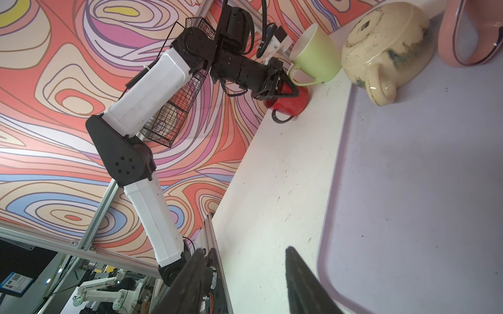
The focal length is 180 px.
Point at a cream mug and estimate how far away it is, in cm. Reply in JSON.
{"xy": [388, 49], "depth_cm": 22.5}
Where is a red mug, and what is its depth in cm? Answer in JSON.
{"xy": [290, 106], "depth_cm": 44.8}
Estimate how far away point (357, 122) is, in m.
0.299
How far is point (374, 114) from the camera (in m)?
0.277
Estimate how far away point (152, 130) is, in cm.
61.2
